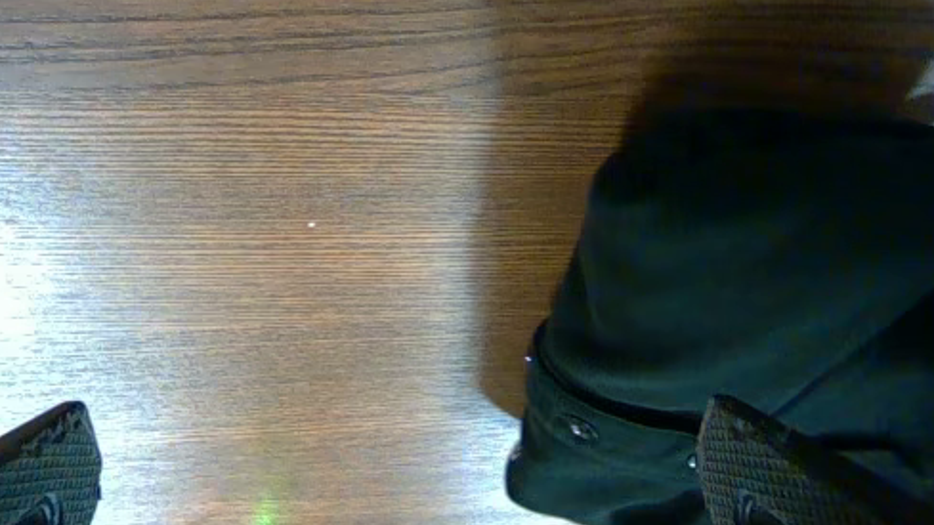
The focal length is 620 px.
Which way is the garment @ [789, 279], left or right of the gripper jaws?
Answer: right
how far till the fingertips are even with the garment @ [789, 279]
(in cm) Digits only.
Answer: 7.1
